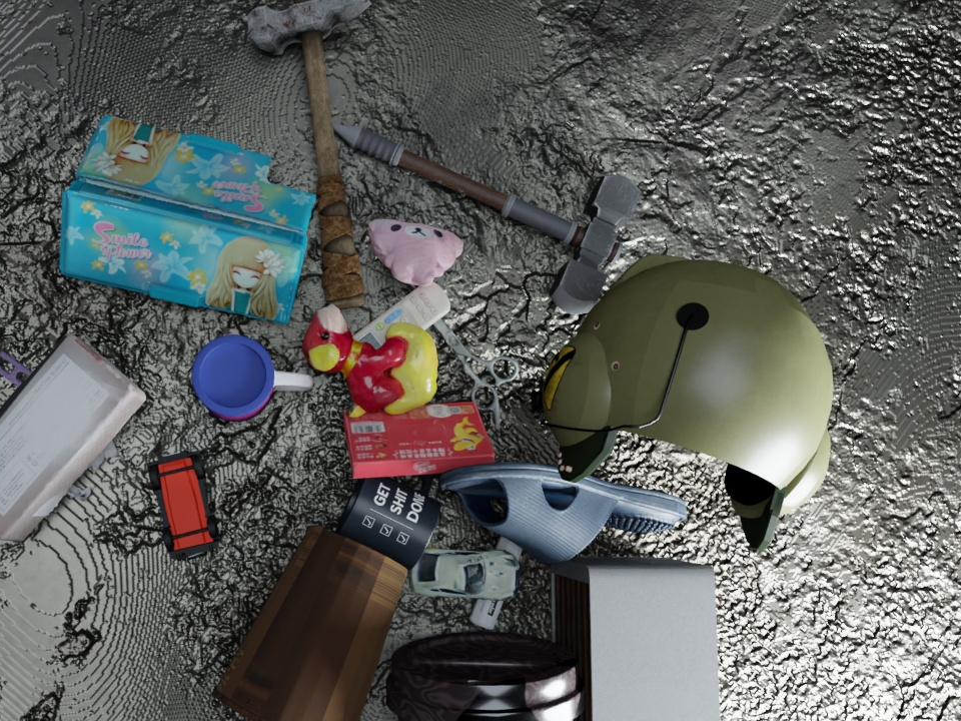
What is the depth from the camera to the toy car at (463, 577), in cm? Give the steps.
Opposite edges: (410, 570), (518, 577)
Actual size across the line of sight ≈ 10.3 cm
Size in pixels = √((518 - 410)² + (577 - 570)²) = 108 px
Focal length ≈ 920 px
Depth = focal length × actual size / size in pixels = 920 × 10.3 / 108 = 87.7 cm
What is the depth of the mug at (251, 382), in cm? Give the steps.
Opposite edges: (190, 377), (312, 377)
Actual size across the line of sight ≈ 11.5 cm
Size in pixels = 312 - 190 = 122 px
Depth = focal length × actual size / size in pixels = 920 × 11.5 / 122 = 86.7 cm
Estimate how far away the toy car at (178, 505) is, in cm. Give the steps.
Opposite edges: (173, 455), (197, 556)
Actual size across the line of sight ≈ 9.8 cm
Size in pixels = √((197 - 173)² + (556 - 455)²) = 104 px
Depth = focal length × actual size / size in pixels = 920 × 9.8 / 104 = 86.7 cm
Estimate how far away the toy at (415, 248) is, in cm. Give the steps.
Opposite edges: (369, 238), (462, 251)
Actual size across the line of sight ≈ 9.3 cm
Size in pixels = √((462 - 369)² + (251 - 238)²) = 94 px
Depth = focal length × actual size / size in pixels = 920 × 9.3 / 94 = 91.0 cm
